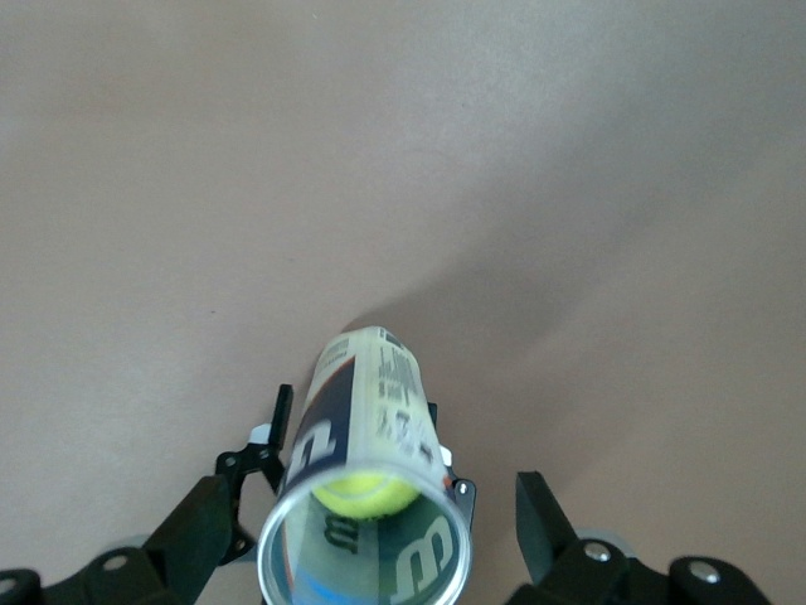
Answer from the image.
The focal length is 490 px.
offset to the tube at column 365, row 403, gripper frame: Left: 0 inches, then up: 0 inches, then forward: 3 inches
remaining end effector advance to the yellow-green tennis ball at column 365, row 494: 3 inches
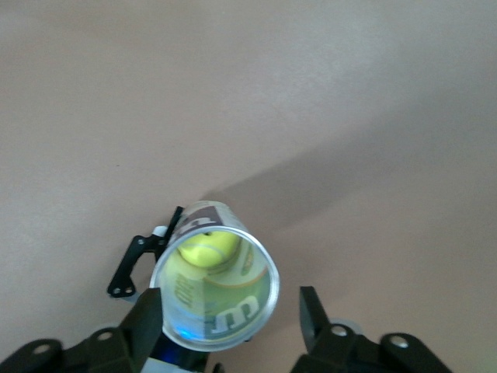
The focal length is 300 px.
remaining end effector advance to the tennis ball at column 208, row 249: 6 inches
